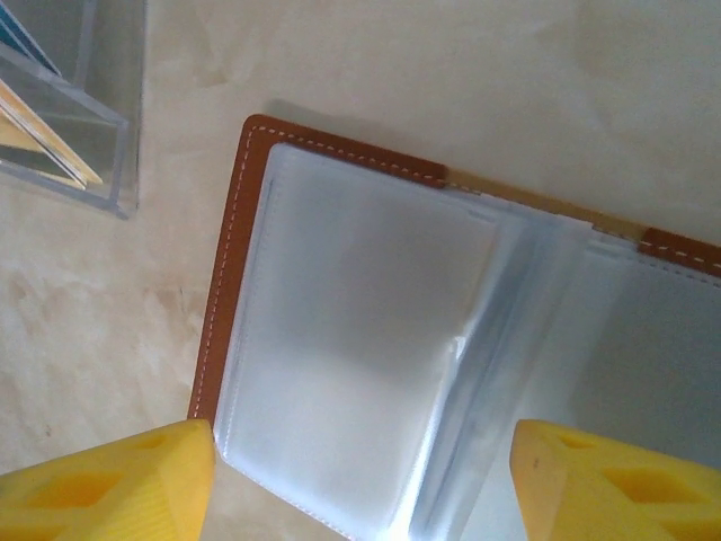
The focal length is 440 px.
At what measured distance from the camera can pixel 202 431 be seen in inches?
3.44

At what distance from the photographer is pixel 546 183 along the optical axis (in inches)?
3.87

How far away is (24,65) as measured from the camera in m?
0.120

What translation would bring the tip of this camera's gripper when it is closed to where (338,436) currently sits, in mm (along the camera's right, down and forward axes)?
(-7, 8, 26)

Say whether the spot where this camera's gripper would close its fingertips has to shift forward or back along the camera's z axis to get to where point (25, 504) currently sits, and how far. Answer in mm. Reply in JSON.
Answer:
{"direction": "back", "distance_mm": 32}

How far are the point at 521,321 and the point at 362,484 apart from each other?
6.2 cm

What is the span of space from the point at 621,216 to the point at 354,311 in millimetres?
64

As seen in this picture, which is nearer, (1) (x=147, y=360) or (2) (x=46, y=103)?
(2) (x=46, y=103)

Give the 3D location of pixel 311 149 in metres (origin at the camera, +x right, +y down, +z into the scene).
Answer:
(-0.013, -0.034, 0.121)

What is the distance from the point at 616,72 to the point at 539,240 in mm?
37

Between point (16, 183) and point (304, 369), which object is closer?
point (304, 369)

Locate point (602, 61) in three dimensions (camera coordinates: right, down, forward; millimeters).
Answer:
(50, -44, 90)

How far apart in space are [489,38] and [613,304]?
0.064 m

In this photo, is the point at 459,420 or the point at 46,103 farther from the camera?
the point at 46,103

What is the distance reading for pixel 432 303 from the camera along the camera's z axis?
104 mm

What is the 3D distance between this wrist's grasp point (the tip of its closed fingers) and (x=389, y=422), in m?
0.021

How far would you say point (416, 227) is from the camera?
105 millimetres

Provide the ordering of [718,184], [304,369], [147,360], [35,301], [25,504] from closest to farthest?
[25,504], [718,184], [304,369], [147,360], [35,301]

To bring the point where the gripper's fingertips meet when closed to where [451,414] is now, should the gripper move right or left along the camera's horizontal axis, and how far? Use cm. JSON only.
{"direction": "right", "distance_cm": 2.1}

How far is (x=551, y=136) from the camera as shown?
3.80 inches

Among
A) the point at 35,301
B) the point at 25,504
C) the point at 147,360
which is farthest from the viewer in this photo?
the point at 35,301

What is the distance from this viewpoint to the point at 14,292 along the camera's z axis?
20.0 cm

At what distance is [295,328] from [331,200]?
36 mm

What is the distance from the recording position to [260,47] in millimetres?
125

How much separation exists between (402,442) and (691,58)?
103 millimetres

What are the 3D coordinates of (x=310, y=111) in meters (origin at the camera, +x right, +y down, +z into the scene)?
(-0.014, -0.045, 0.121)

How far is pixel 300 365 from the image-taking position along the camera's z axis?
0.401 feet
